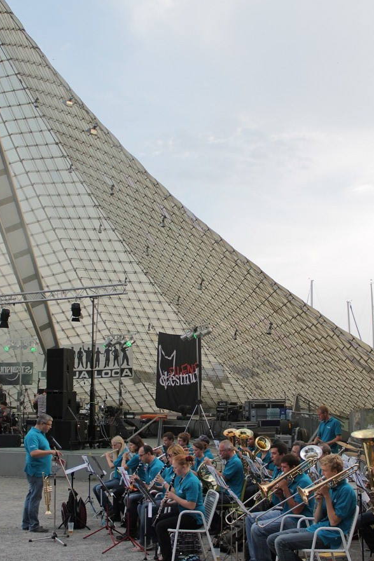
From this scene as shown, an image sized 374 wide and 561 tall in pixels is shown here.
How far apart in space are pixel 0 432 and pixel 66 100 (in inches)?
467

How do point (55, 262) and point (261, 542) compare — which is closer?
point (261, 542)

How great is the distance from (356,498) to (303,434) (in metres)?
13.6

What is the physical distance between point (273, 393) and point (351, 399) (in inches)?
261

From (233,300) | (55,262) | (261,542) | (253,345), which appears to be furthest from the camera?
(55,262)

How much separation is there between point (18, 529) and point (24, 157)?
2187cm

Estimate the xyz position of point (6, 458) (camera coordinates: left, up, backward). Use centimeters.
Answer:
(481, -473, -1612)

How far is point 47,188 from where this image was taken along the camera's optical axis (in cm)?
2964

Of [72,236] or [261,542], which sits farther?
[72,236]

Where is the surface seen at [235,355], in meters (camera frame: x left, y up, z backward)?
(-2.69, -4.21, -34.41)

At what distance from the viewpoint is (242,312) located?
25780 millimetres

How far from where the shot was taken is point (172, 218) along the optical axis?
19.9 meters

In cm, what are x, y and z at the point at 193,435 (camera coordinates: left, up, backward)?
(-24, -614, -2415)

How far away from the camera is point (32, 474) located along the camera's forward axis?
30.8ft

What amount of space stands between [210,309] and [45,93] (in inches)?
495

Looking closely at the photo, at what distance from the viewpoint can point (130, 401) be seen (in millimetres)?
43119

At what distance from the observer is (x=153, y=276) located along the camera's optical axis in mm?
32507

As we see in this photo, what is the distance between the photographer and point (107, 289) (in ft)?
112

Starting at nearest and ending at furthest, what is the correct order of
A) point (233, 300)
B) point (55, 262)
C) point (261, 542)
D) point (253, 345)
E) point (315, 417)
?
point (261, 542) < point (315, 417) < point (233, 300) < point (253, 345) < point (55, 262)

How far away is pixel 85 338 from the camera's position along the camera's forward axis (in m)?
39.7

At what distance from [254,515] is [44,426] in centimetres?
397

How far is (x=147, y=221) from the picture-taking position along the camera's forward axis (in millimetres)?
22886

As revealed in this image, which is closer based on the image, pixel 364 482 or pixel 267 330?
pixel 364 482
